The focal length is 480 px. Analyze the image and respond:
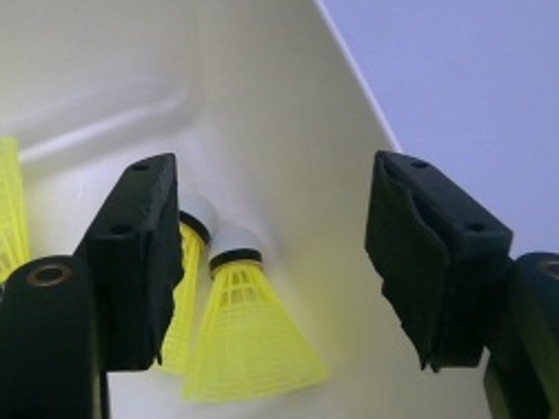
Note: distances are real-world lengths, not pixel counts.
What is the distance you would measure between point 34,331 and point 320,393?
208mm

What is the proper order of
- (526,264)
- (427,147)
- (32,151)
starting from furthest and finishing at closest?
(427,147), (32,151), (526,264)

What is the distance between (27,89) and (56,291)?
20.1cm

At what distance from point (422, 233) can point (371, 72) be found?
0.232 metres

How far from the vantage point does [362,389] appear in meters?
0.251

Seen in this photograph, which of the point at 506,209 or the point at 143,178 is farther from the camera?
the point at 506,209

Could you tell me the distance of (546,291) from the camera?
2.84 inches

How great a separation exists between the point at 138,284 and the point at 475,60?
0.998 ft

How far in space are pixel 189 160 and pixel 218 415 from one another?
0.430ft

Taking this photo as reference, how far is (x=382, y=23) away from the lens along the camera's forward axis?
311 millimetres

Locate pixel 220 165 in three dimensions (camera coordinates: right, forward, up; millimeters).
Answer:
(-33, 263, 24)

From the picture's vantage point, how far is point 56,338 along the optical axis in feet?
0.199

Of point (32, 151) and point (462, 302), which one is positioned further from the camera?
point (32, 151)

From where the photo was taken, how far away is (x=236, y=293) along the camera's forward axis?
0.713 feet

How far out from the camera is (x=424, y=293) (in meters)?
0.088

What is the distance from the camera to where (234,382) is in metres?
0.216

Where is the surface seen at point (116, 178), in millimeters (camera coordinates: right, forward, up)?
(-86, 247, 16)

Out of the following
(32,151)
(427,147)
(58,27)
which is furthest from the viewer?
(427,147)

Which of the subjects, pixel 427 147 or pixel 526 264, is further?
pixel 427 147

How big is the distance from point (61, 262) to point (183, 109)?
20.0cm

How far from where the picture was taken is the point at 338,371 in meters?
0.253

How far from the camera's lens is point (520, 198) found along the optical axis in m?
0.305

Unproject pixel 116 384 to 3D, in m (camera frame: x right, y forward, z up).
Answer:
(-0.078, 0.225, -0.084)
